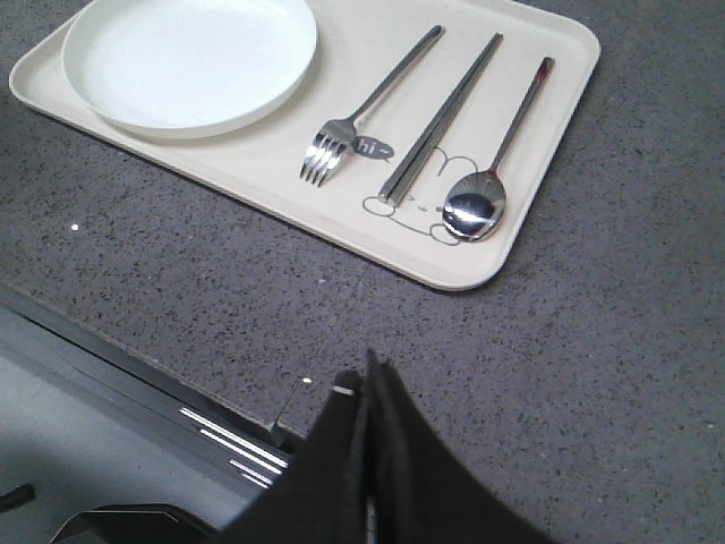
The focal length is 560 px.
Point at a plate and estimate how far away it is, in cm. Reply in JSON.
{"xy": [167, 68], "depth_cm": 42.0}
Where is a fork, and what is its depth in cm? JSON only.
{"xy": [335, 136], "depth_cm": 37.1}
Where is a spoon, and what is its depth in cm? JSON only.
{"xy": [474, 206], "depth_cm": 34.6}
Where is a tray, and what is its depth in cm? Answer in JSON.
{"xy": [250, 163], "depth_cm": 37.6}
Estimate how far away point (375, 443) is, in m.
0.090
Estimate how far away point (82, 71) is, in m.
0.411
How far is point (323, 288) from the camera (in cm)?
32.9
